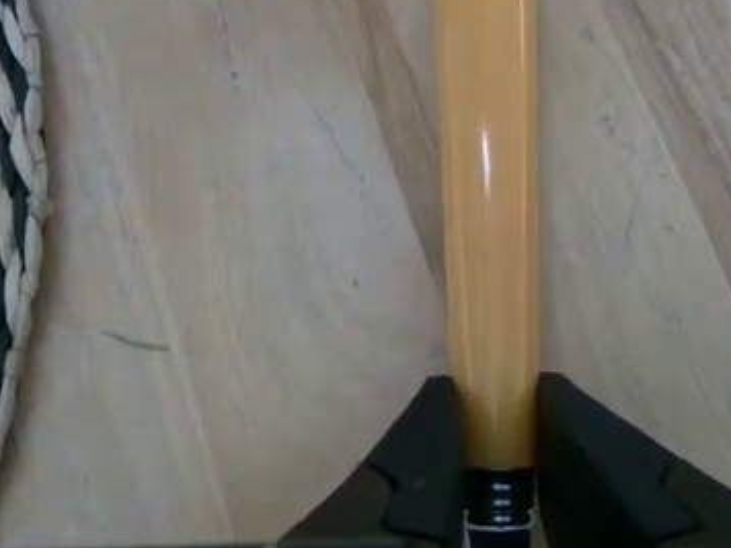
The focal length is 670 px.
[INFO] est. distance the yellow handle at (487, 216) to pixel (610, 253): 25 millimeters
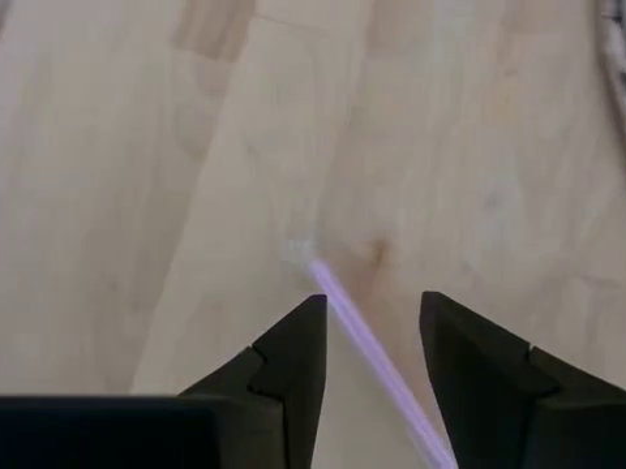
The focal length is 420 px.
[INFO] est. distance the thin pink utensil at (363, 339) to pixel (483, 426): 85 millimeters
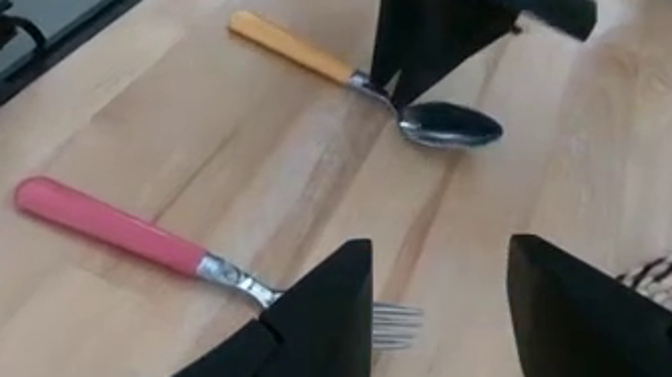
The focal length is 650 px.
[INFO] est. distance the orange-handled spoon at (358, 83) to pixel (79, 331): 210 millimeters
